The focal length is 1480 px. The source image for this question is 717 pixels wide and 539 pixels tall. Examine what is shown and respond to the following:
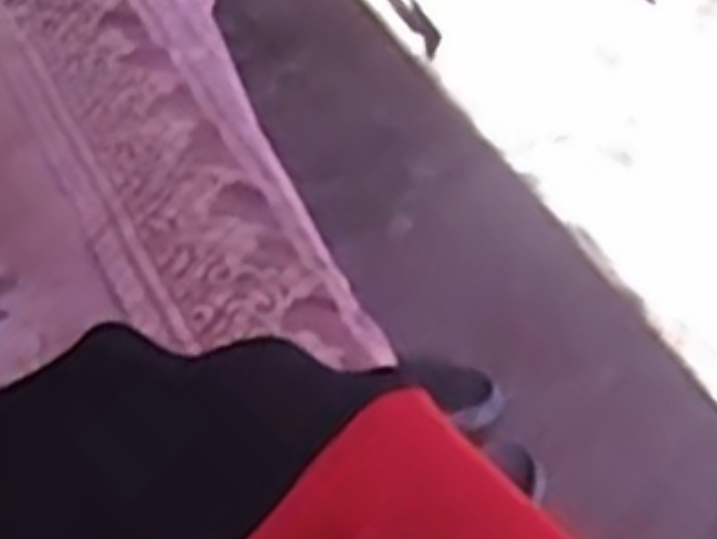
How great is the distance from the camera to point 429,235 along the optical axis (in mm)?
1899

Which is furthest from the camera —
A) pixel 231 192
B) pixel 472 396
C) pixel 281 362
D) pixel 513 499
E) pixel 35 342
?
pixel 472 396

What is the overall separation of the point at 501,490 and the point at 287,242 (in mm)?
548

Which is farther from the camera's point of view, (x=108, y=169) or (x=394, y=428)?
(x=108, y=169)

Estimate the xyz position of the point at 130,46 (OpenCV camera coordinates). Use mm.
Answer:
(-186, -182, 1204)

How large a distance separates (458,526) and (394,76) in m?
1.848

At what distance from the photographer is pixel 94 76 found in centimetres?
117.1

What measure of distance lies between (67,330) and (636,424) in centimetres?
85.6

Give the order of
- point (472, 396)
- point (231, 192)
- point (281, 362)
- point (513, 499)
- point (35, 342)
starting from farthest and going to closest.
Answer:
1. point (472, 396)
2. point (231, 192)
3. point (35, 342)
4. point (281, 362)
5. point (513, 499)

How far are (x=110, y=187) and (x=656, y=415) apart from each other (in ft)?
2.633

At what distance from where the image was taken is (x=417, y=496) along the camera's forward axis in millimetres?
463

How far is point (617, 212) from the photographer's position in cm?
193.3

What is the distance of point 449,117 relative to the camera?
84.66 inches

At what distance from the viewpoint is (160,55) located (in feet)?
3.922

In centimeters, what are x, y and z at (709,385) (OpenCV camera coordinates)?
(38.7, 12.9, 167.2)

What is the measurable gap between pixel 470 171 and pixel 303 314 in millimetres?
1113

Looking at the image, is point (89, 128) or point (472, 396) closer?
point (89, 128)

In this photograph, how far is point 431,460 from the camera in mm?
475

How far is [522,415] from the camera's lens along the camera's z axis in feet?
5.364

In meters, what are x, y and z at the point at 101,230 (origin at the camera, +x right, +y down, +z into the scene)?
(-0.175, -0.026, 1.004)

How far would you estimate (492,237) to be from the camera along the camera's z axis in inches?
74.74

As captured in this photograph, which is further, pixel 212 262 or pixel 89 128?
pixel 89 128

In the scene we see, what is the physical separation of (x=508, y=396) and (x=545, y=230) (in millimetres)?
338
